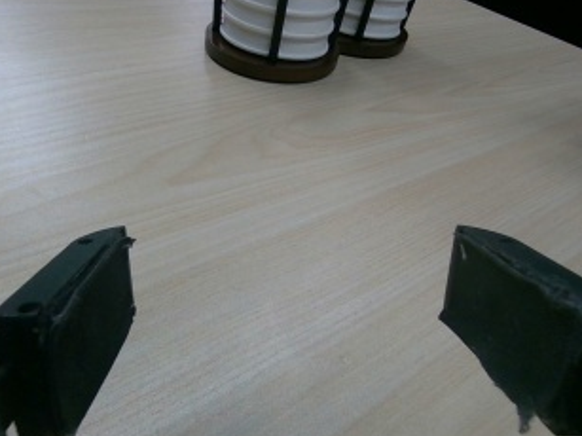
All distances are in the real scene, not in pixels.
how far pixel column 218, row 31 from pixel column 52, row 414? It comes to 11.8 inches.
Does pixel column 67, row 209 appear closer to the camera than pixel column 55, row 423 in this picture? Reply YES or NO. NO
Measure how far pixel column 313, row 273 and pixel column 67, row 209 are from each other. 4.4 inches or so.
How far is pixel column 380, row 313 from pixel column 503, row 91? It's about 11.0 inches.
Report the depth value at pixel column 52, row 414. Roughly 2.4 inches from the viewpoint.
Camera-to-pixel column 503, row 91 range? It's 14.3 inches away.
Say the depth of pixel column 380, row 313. The camera is 6.7 inches from pixel column 380, row 313.
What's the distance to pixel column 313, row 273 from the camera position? That's 7.1 inches.
